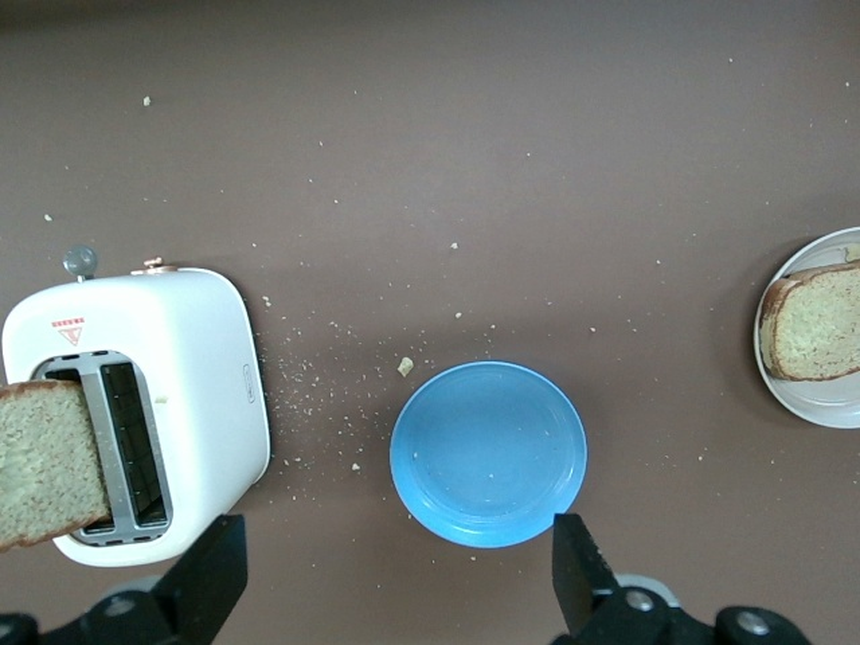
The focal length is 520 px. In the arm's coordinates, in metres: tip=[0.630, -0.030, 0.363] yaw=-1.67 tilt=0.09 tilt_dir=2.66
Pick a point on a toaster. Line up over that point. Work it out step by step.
Toaster: pixel (153, 341)
Where the gripper would land: (436, 327)
Gap right in the image ≈ -0.199 m
Gap up in the image ≈ 0.019 m, ignoring height (the point only appears below the landing spot because of the viewpoint)
Image right, in the arm's axes = (cos(yaw), sin(yaw)) = (cos(-1.67), sin(-1.67)) = (-0.099, -0.995)
Image up, in the arm's axes = (-sin(yaw), cos(yaw)) = (0.995, -0.099)
Move = gap right · image right + gap up · image up = -0.199 · (-0.099, -0.995) + 0.019 · (0.995, -0.099) = (0.039, 0.196) m
New position = tip + move = (0.630, -0.030) + (0.039, 0.196) = (0.669, 0.166) m
Distance to move = √(0.039² + 0.196²) = 0.200 m
Already lined up (within 0.02 m)? 0.200 ≥ 0.02, so no
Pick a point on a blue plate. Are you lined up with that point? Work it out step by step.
Blue plate: pixel (488, 440)
Where the gripper would land: (436, 327)
Gap right in the image ≈ 0.052 m
Gap up in the image ≈ -0.117 m
Image right, in the arm's axes = (cos(yaw), sin(yaw)) = (cos(-1.67), sin(-1.67)) = (-0.099, -0.995)
Image up, in the arm's axes = (-sin(yaw), cos(yaw)) = (0.995, -0.099)
Move = gap right · image right + gap up · image up = 0.052 · (-0.099, -0.995) + (-0.117) · (0.995, -0.099) = (-0.122, -0.040) m
New position = tip + move = (0.630, -0.030) + (-0.122, -0.040) = (0.508, -0.070) m
Distance to move = √((-0.122)² + (-0.040)²) = 0.128 m
Lined up (within 0.02 m)? 0.128 ≥ 0.02, so no
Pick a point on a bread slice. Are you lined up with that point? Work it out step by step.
Bread slice: pixel (51, 487)
Where the gripper would land: (436, 327)
Gap right in the image ≈ -0.260 m
Gap up in the image ≈ -0.074 m
Image right, in the arm's axes = (cos(yaw), sin(yaw)) = (cos(-1.67), sin(-1.67)) = (-0.099, -0.995)
Image up, in the arm's axes = (-sin(yaw), cos(yaw)) = (0.995, -0.099)
Move = gap right · image right + gap up · image up = -0.260 · (-0.099, -0.995) + (-0.074) · (0.995, -0.099) = (-0.048, 0.266) m
New position = tip + move = (0.630, -0.030) + (-0.048, 0.266) = (0.582, 0.236) m
Distance to move = √((-0.048)² + 0.266²) = 0.270 m
Lined up (within 0.02 m)? 0.270 ≥ 0.02, so no
